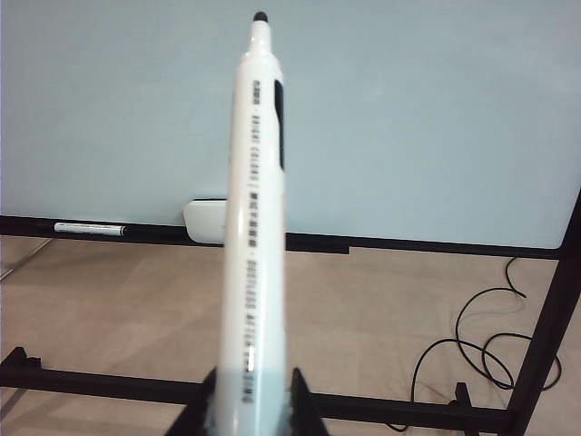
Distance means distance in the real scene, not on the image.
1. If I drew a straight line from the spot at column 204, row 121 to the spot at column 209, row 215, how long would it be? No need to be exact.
124 mm
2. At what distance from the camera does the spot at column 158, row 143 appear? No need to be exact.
545 mm
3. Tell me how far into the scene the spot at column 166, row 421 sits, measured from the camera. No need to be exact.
1088 mm
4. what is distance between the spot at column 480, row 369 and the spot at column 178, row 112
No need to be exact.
1128 mm
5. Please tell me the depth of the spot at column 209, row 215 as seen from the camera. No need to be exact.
557 mm
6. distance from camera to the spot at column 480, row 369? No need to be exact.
1207 mm
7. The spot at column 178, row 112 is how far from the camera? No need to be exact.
520 mm
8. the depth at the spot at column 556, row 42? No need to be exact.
431 mm
